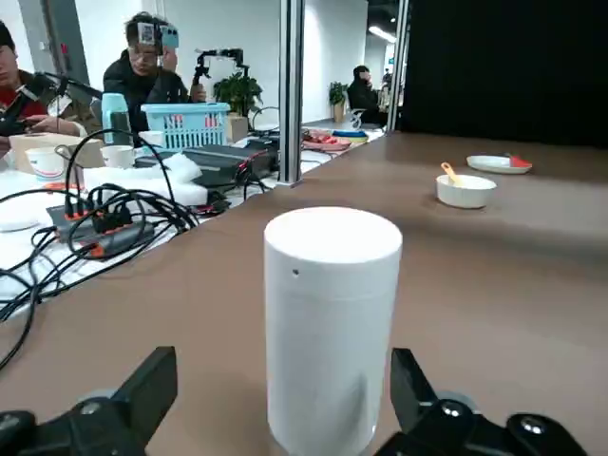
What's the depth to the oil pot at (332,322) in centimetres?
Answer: It's roughly 14.5 cm from the lens.
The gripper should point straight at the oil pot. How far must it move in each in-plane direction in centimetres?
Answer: About 1.9 cm to the right and 1.7 cm up.
